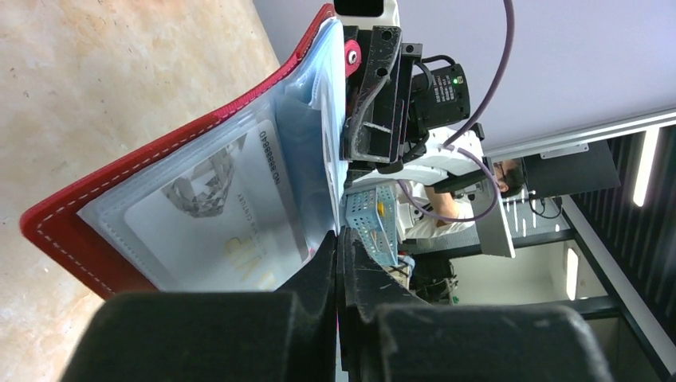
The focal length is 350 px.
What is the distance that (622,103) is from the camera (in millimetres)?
718

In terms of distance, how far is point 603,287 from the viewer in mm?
3925

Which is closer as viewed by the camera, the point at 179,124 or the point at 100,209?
the point at 100,209

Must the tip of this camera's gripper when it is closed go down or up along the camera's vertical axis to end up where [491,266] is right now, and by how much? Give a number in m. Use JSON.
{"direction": "down", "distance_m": 0.979}

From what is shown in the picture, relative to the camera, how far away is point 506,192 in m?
0.996

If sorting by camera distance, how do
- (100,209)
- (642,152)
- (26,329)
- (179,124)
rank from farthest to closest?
(642,152) > (179,124) > (26,329) > (100,209)

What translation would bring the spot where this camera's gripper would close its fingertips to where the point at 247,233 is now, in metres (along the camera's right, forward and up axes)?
(-0.037, -0.018, 0.003)

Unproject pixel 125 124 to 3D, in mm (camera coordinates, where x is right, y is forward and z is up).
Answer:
(-186, 291, 57)

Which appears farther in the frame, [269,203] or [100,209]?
[269,203]

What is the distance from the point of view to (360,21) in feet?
0.912

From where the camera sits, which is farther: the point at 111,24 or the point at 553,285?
the point at 553,285

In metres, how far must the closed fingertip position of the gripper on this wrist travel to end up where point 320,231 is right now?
0.014

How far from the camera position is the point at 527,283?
4408mm

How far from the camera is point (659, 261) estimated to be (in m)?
3.119

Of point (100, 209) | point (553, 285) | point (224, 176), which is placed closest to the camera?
point (100, 209)

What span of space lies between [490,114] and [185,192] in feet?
2.537

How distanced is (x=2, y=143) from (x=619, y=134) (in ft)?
3.259

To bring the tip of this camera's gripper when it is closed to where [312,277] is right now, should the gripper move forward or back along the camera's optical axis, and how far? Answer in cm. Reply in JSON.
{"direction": "back", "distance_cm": 5.6}

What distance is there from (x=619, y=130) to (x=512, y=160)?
244 millimetres

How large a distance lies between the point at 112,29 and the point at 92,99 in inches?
2.97

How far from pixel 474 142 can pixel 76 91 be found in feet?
1.700

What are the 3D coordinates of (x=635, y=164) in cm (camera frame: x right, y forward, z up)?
(274.2, 319.5, 25.2)

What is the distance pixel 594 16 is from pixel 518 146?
286 millimetres

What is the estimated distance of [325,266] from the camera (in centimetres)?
10.3

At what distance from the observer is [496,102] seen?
737 mm

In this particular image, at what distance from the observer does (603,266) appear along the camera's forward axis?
3.822m

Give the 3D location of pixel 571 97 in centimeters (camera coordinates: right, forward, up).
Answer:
(47.9, 71.8, 19.8)
